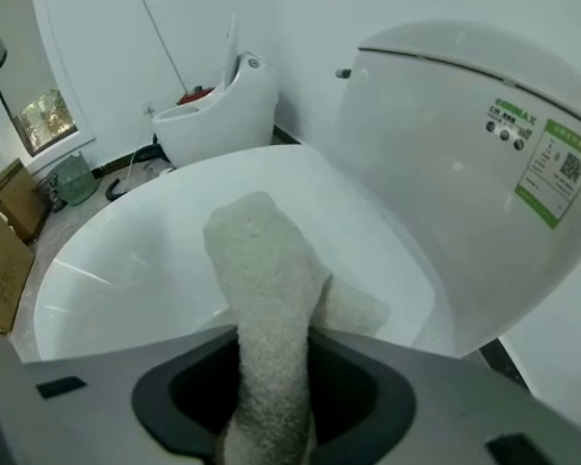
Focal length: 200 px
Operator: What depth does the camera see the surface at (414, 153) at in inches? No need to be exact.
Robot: 8 inches
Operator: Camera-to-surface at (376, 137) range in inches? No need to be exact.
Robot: 10 inches
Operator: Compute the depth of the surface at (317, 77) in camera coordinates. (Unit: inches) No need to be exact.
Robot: 31 inches
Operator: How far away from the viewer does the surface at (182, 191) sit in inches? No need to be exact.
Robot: 10 inches
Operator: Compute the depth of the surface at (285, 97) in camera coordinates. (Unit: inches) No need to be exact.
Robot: 44 inches
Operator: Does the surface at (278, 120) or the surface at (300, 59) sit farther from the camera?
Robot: The surface at (278, 120)
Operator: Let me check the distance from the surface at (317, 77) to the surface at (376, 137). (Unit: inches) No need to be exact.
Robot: 31 inches
